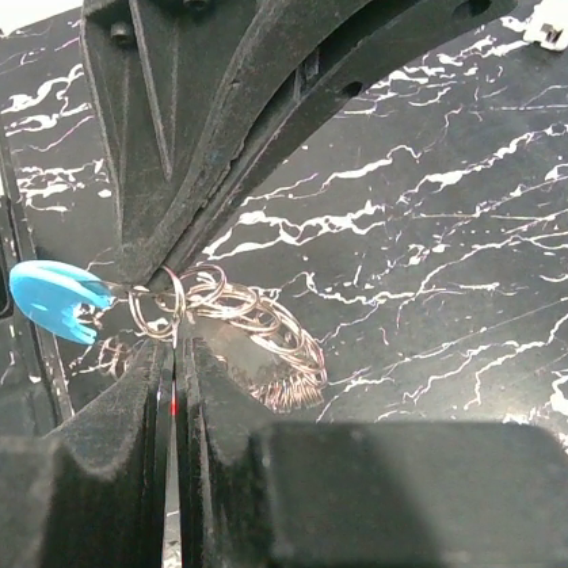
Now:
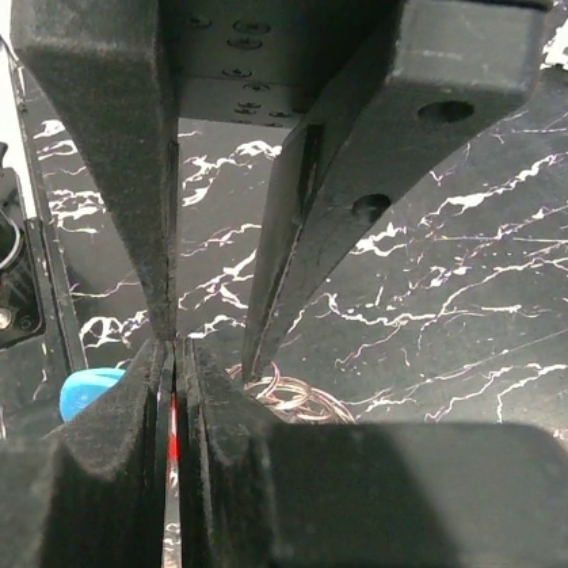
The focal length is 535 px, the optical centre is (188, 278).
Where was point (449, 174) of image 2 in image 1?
[428, 151]
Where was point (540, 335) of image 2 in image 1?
[517, 313]
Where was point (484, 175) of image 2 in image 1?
[462, 152]
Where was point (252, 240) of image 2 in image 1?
[228, 218]
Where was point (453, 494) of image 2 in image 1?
on the gripper
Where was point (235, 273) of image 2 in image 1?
[210, 252]
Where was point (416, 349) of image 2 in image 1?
[395, 327]
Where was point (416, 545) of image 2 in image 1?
on the gripper
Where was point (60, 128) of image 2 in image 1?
[29, 103]
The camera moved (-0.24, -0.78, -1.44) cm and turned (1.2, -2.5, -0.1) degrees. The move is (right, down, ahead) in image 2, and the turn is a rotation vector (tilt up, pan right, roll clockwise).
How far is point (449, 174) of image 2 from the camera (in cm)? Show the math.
Same point in image 1: (428, 151)
Lens distortion: small
Corrected for the turn = (428, 151) rotated by (-1.2, 2.5, 0.1) degrees = (456, 161)
Shift in y = 161 - 174 = -13 px
Pixels from centre = 161 - 278 = -117 px
Depth = (focal length * move down - pixels from centre * move ahead) / shift = (535 * (-0.78) - (-117) * (-1.44)) / (-13) = (-417.3 - 168.48) / (-13) = -585.78 / (-13) = 45.1 cm
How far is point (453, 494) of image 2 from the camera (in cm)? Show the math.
Same point in image 1: it moves with the camera, so can't triangulate
Estimated depth: about 3.1 cm
